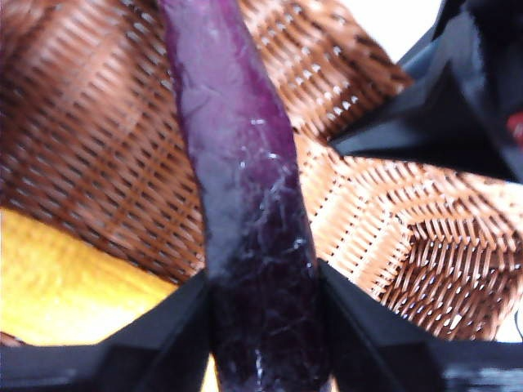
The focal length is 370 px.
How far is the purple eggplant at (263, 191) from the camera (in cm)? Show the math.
True size: about 2.8 cm
Endpoints: (201, 201), (299, 186)
Size in the image = sqrt((299 - 201)^2 + (201 - 186)^2) = 99 px
Distance from the camera = focal length * true size / size in the image = 370 * 2.8 / 99 = 10.5 cm
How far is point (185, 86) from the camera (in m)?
0.106
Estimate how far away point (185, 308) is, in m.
0.089
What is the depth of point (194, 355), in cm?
7.2
